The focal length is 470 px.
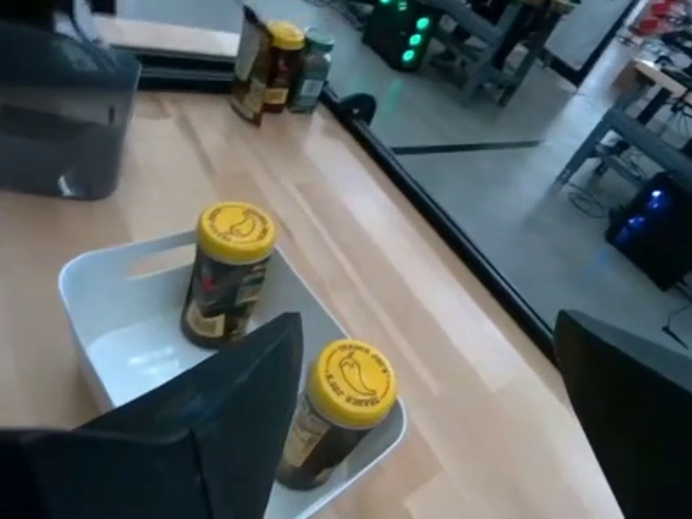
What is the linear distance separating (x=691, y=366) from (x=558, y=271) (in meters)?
2.39

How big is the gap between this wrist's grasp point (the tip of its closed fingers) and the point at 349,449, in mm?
183

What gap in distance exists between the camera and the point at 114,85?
473mm

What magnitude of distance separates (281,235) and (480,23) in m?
3.36

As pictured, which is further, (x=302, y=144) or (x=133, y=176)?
(x=302, y=144)

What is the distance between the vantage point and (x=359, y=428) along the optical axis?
0.819 feet

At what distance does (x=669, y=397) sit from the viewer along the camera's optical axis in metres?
0.07

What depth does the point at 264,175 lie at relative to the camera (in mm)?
546

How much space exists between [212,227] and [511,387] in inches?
12.49

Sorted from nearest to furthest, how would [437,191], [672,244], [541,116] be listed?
1. [437,191]
2. [672,244]
3. [541,116]

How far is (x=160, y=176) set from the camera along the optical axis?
1.587ft

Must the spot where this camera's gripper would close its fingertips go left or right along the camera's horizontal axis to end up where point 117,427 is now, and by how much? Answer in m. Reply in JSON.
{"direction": "left", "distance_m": 0.047}

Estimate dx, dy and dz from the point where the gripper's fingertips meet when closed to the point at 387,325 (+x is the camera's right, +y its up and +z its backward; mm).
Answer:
(22, -45, -337)

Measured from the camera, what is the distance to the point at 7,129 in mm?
452

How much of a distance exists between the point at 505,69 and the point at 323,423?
167.61 inches

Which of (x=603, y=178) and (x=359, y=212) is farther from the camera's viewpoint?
(x=603, y=178)

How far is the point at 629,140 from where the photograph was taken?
295.4 cm

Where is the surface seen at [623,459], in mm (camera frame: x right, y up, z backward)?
(49, -35, -78)

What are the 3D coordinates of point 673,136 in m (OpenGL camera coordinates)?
(2.196, 0.826, -2.951)

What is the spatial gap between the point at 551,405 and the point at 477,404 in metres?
0.09

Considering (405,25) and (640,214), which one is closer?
(640,214)

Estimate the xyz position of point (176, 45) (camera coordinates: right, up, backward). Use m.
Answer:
(-0.246, 0.312, -0.693)

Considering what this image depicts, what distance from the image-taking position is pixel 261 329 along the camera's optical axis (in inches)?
3.84

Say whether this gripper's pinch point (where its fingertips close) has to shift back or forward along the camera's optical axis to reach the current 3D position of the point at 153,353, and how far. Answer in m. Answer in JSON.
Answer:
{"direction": "forward", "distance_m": 0.236}

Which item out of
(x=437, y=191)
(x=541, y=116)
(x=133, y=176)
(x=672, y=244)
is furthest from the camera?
(x=541, y=116)

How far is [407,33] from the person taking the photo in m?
3.34

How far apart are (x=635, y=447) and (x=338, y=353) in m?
0.19
